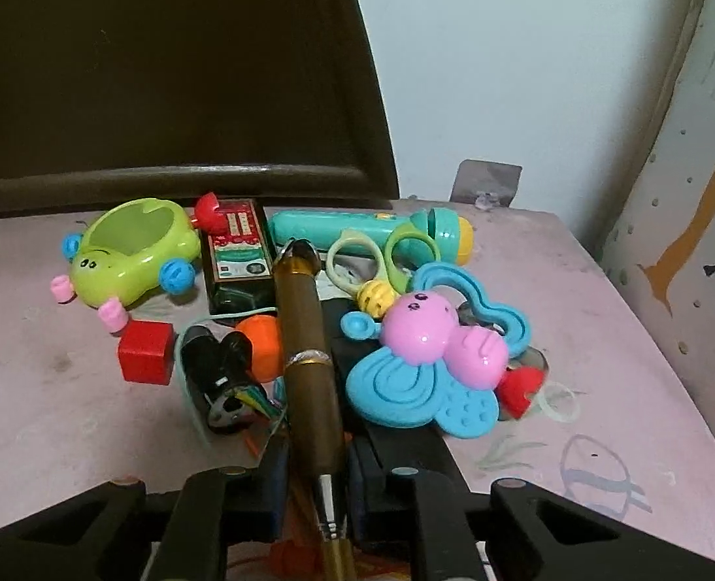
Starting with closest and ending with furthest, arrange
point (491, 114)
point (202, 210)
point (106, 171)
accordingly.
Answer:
point (202, 210), point (106, 171), point (491, 114)

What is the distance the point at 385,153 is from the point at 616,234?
0.212 m

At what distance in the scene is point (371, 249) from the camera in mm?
237

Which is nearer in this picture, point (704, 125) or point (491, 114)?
point (704, 125)

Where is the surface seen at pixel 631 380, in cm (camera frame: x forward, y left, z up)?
(24.2, -15.6, -4.7)

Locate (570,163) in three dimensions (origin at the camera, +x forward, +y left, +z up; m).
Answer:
(0.359, -0.172, 0.104)

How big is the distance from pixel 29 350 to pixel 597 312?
1.041 ft

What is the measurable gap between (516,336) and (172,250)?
0.154 metres

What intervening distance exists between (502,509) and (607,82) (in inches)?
13.62

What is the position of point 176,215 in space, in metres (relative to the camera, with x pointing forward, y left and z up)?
(0.221, 0.085, 0.037)

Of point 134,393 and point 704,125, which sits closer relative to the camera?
point 134,393

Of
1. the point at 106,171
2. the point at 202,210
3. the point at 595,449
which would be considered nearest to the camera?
the point at 595,449

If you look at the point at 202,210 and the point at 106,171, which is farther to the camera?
the point at 106,171

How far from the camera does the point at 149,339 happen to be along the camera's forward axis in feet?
0.595

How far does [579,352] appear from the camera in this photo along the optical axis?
9.89 inches

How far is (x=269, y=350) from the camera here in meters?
0.184

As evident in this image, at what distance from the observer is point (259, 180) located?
0.916ft

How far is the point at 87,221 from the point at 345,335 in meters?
0.185

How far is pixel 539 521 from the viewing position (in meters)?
0.075

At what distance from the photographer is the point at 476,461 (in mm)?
186

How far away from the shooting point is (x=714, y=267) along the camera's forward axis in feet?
0.758

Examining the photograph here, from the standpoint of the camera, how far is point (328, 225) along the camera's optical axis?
0.835ft

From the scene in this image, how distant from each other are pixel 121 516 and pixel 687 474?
0.252 meters
